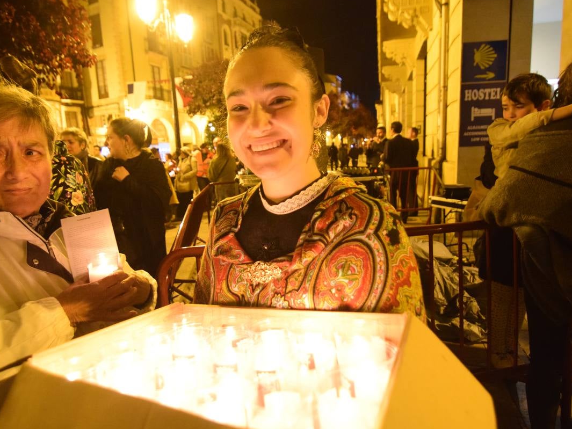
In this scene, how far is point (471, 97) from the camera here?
6.87 meters

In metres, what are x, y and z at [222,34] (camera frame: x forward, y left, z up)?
(42.00, 7.20, 20.18)

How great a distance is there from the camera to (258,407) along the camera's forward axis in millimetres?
832

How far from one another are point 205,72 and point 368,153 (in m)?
15.0

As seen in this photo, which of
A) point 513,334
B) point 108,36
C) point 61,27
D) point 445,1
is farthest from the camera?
point 108,36

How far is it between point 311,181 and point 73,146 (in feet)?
15.2

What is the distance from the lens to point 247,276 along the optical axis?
1414 mm

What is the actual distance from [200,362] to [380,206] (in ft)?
2.61

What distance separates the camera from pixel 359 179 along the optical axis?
6179 mm

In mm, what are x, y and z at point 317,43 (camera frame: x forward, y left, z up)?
(42321, -3503, 19175)

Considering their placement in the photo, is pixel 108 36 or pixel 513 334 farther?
pixel 108 36

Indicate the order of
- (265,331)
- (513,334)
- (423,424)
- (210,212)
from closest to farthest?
(423,424)
(265,331)
(513,334)
(210,212)

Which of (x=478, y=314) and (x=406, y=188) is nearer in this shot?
(x=478, y=314)

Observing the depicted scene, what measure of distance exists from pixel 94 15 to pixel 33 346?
3409 cm

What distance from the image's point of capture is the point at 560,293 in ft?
6.54

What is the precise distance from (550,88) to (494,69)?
446cm

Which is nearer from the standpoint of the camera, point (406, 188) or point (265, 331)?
point (265, 331)

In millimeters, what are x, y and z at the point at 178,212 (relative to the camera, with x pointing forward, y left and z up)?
(10080, 2886, 60)

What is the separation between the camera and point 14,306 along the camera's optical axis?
1366 millimetres

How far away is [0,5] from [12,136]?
4.40m

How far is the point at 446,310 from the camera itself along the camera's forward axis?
408cm

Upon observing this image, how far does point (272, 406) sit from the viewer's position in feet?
2.74

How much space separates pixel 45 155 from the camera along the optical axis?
1624mm
